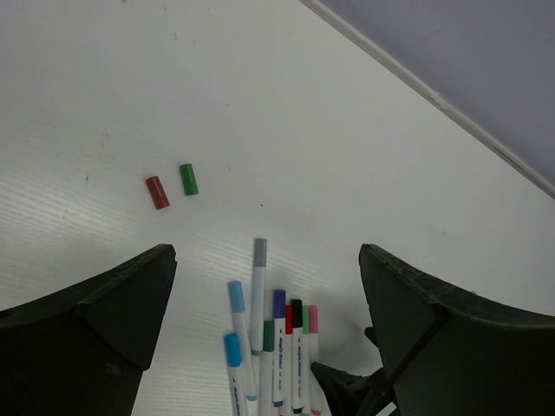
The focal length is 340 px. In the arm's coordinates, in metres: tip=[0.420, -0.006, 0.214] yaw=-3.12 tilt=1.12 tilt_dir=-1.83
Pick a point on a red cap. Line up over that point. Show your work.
Red cap: at (288, 307)
Spot straight below the gripper: (169, 258)
Gap right in the image ≈ 0.129 m
Gap up in the image ≈ -0.052 m
Image right, in the arm's axes = (cos(yaw), sin(yaw)) = (cos(-3.12), sin(-3.12)) = (-1.000, -0.022)
Image up, in the arm's axes = (-sin(yaw), cos(yaw)) = (0.022, -1.000)
Move = gap right × image right + gap up × image up = 0.129 × (-1.000, -0.022) + (-0.052) × (0.022, -1.000) = (-0.130, 0.049) m
New position = tip + move = (0.420, -0.006) + (-0.130, 0.049) = (0.290, 0.043) m
Length of the move = √((-0.130)² + 0.049²) = 0.139 m
Lined up already (within 0.02 m)? 0.139 ≥ 0.02, so no
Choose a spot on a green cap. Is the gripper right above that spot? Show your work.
Green cap: at (269, 324)
Spot straight below the gripper: (169, 258)
Gap right in the image ≈ 0.106 m
Gap up in the image ≈ -0.068 m
Image right, in the arm's axes = (cos(yaw), sin(yaw)) = (cos(-3.12), sin(-3.12)) = (-1.000, -0.022)
Image up, in the arm's axes = (-sin(yaw), cos(yaw)) = (0.022, -1.000)
Move = gap right × image right + gap up × image up = 0.106 × (-1.000, -0.022) + (-0.068) × (0.022, -1.000) = (-0.107, 0.066) m
New position = tip + move = (0.420, -0.006) + (-0.107, 0.066) = (0.313, 0.060) m
Length of the move = √((-0.107)² + 0.066²) = 0.126 m
Lined up (within 0.02 m)? 0.126 ≥ 0.02, so no
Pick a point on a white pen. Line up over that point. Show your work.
White pen: at (261, 243)
Spot straight below the gripper: (169, 258)
Gap right in the image ≈ 0.095 m
Gap up in the image ≈ 0.017 m
Image right, in the arm's axes = (cos(yaw), sin(yaw)) = (cos(-3.12), sin(-3.12)) = (-1.000, -0.022)
Image up, in the arm's axes = (-sin(yaw), cos(yaw)) = (0.022, -1.000)
Move = gap right × image right + gap up × image up = 0.095 × (-1.000, -0.022) + 0.017 × (0.022, -1.000) = (-0.095, -0.019) m
New position = tip + move = (0.420, -0.006) + (-0.095, -0.019) = (0.325, -0.025) m
Length of the move = √((-0.095)² + (-0.019)²) = 0.097 m
Lined up already (within 0.02 m)? 0.097 ≥ 0.02, so no
